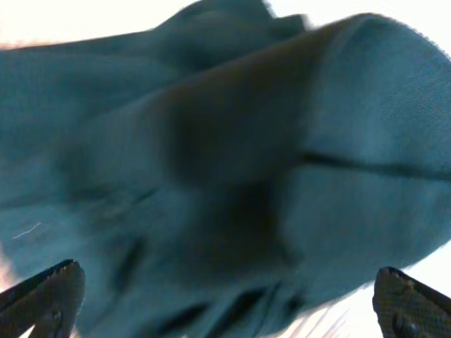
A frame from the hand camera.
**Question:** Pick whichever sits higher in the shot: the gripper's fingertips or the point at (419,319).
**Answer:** the gripper's fingertips

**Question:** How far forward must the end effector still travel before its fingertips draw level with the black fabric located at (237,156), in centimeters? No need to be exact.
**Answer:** 10 centimeters

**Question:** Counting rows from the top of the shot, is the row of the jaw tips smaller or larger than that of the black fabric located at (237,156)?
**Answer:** larger

